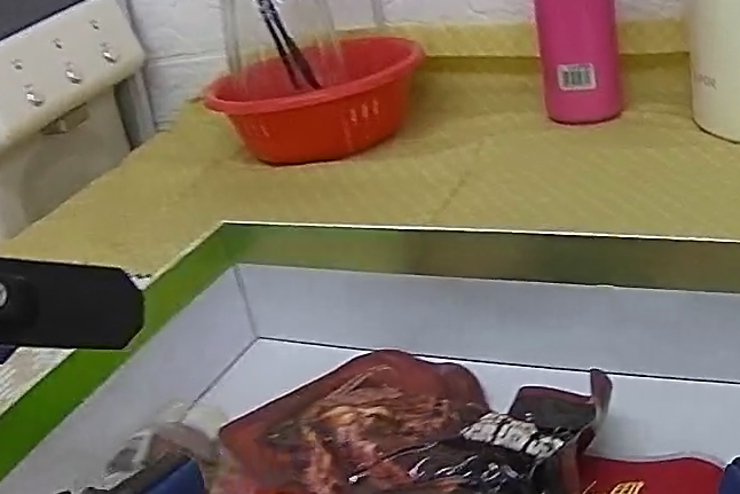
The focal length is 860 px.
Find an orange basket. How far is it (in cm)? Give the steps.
Location: (286, 124)
Endpoints: (236, 129), (410, 79)
Span in pixels = sqrt((410 - 236)**2 + (129 - 79)**2) = 181 px
Real span ~ 14.4 cm
Distance from the camera = focal length * real span / span in pixels = 860 * 14.4 / 181 = 68.4 cm
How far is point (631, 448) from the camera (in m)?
0.324
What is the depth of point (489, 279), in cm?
36.6
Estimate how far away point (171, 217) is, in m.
0.614
